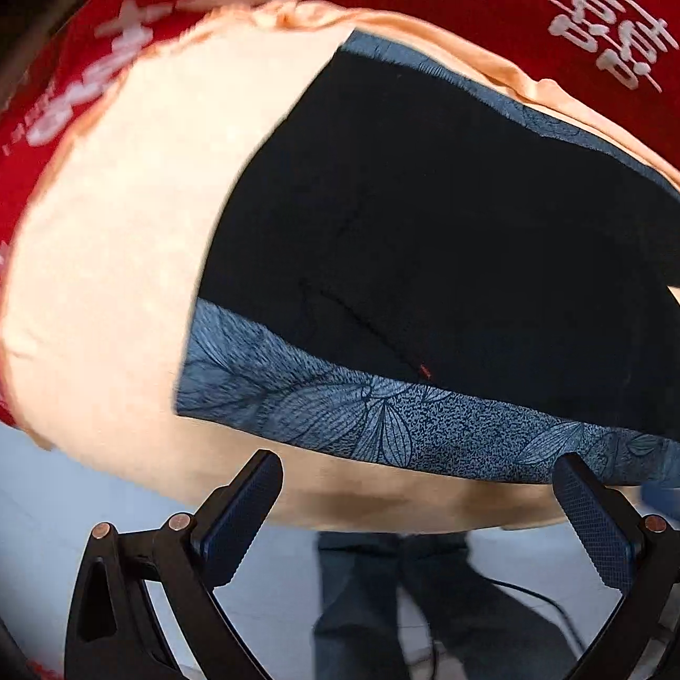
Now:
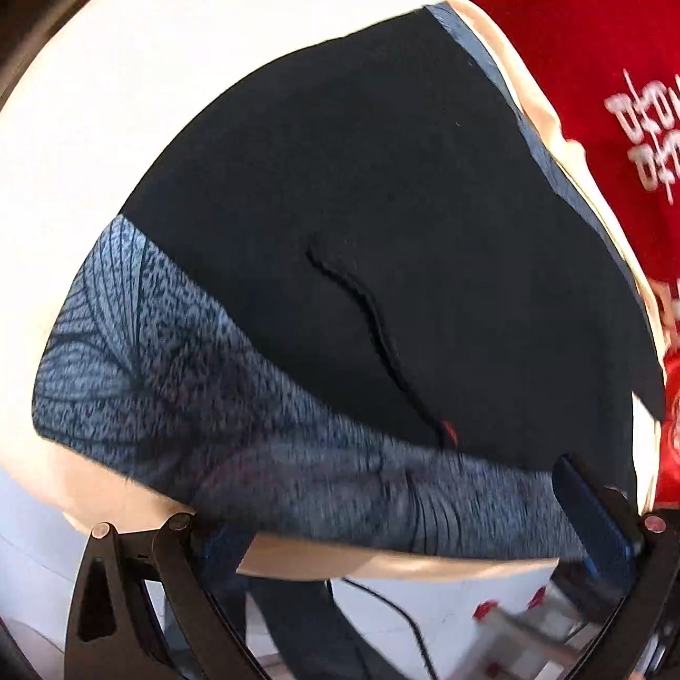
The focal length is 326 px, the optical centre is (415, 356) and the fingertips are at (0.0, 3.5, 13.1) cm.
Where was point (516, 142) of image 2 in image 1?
[482, 112]
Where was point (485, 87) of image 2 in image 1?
[426, 83]
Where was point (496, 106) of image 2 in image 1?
[448, 92]
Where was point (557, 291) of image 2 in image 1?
[567, 221]
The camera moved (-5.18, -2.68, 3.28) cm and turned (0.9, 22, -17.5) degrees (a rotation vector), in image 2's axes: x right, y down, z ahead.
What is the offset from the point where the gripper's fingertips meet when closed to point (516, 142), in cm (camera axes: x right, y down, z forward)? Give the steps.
Match in image 1: (482, 112)
Lens distortion: too large to triangulate
Estimated depth: about 20.4 cm
Right of the camera: about 7.9 cm
Down from the camera: about -16.6 cm
From the fingertips = (right, down, depth) - fingertips = (7.9, -16.6, 20.4) - (0.0, 3.5, 13.1) = (7.9, -20.1, 7.3) cm
Would closing now pinch that exact spot? no
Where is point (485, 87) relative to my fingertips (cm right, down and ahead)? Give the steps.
Match in image 1: (426, 83)
Lens distortion: too large to triangulate
Estimated depth: about 17.0 cm
Right of the camera: about 5.0 cm
Down from the camera: about -19.3 cm
From the fingertips = (right, down, depth) - fingertips = (5.0, -19.3, 17.0) - (0.0, 3.5, 13.1) = (5.0, -22.8, 3.9) cm
Would closing now pinch that exact spot? no
